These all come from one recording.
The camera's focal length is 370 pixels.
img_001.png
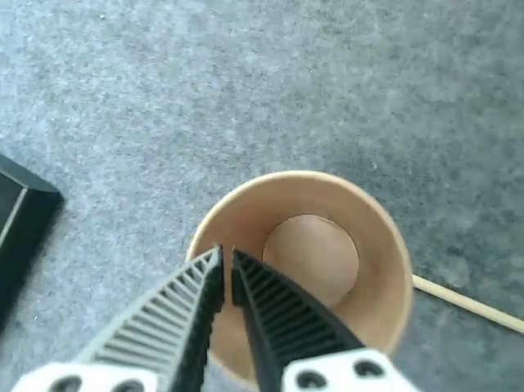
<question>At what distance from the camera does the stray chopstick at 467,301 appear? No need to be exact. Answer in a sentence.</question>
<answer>The stray chopstick at 467,301 lies at roughly 18 cm from the camera.</answer>
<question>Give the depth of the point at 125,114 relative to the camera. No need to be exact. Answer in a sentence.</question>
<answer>Looking through the camera, the point at 125,114 is about 22 cm away.</answer>
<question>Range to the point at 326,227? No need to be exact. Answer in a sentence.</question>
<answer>The distance from the camera to the point at 326,227 comes out to 20 cm.</answer>
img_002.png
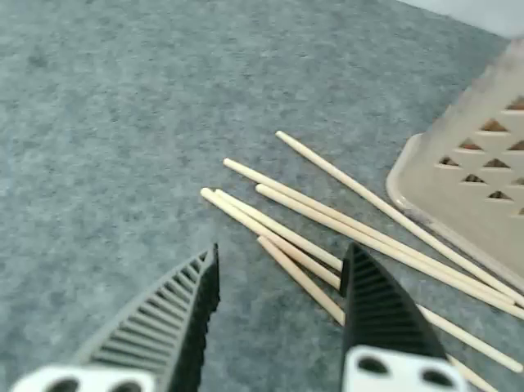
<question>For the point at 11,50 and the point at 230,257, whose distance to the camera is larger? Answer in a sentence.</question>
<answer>Given the point at 11,50 and the point at 230,257, the farther one from the lens is the point at 11,50.</answer>
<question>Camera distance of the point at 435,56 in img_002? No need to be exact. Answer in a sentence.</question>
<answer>Relative to the camera, the point at 435,56 in img_002 sits at a depth of 31 cm.</answer>
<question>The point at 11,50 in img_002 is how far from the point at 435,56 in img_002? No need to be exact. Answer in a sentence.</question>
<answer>distance from the point at 435,56 in img_002 to the point at 11,50 in img_002 is roughly 31 cm</answer>
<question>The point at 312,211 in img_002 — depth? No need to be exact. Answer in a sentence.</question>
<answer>The z-distance from the camera to the point at 312,211 in img_002 is 21 cm.</answer>
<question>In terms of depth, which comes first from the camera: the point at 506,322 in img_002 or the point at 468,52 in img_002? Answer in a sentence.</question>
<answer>Of the point at 506,322 in img_002 and the point at 468,52 in img_002, nearest the camera position is the point at 506,322 in img_002.</answer>
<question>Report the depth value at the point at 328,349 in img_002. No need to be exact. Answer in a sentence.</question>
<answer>Looking through the camera, the point at 328,349 in img_002 is about 19 cm away.</answer>
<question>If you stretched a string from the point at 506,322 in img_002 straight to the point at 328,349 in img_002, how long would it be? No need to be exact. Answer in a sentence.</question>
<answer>In the real scene, the point at 506,322 in img_002 and the point at 328,349 in img_002 are separated by 10 cm, point to point.</answer>
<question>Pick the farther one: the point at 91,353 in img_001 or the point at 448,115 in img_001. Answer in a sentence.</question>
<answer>Of the pair the point at 91,353 in img_001 and the point at 448,115 in img_001, the one farther out is the point at 448,115 in img_001.</answer>
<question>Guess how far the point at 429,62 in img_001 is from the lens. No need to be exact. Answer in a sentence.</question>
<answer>The point at 429,62 in img_001 sits 19 cm from the camera.</answer>
